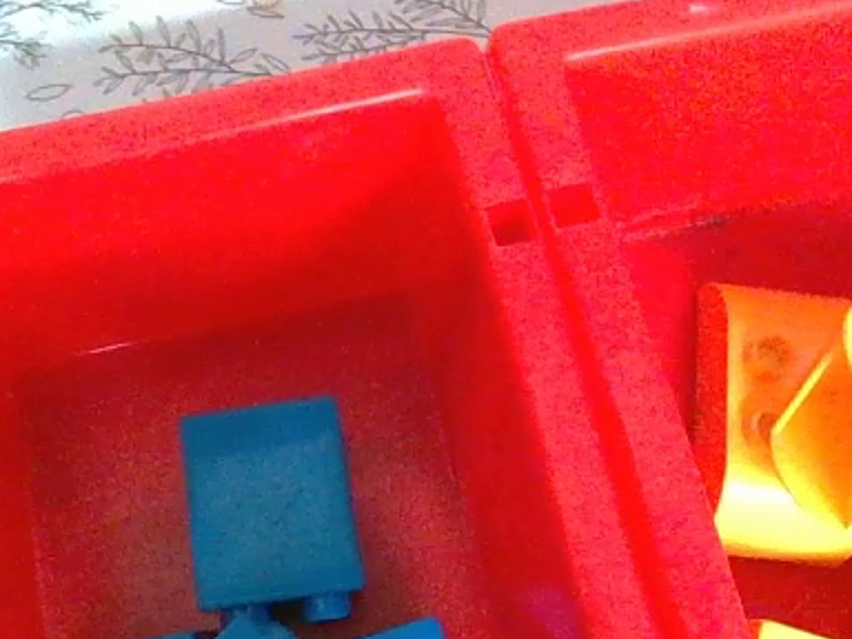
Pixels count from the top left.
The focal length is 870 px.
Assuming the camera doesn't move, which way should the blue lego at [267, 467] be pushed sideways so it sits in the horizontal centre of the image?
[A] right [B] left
A

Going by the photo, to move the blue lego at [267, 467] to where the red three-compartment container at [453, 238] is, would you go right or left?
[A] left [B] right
B

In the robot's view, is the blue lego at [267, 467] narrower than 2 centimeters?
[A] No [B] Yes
A

